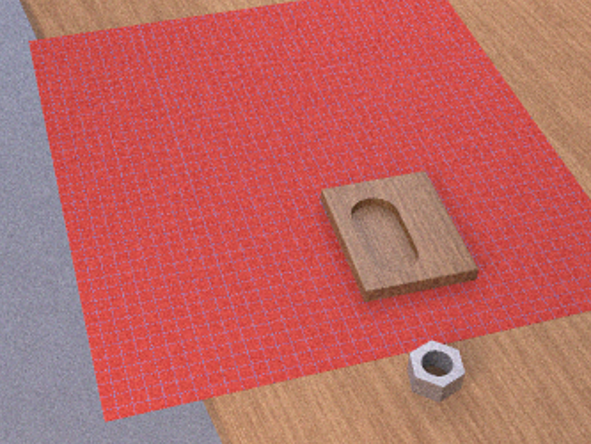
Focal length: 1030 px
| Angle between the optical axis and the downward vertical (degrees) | 44 |
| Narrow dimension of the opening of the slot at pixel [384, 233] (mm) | 36 |
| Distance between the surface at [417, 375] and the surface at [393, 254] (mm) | 116 |
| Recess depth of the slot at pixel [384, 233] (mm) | 8 |
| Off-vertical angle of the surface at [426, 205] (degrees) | 90 |
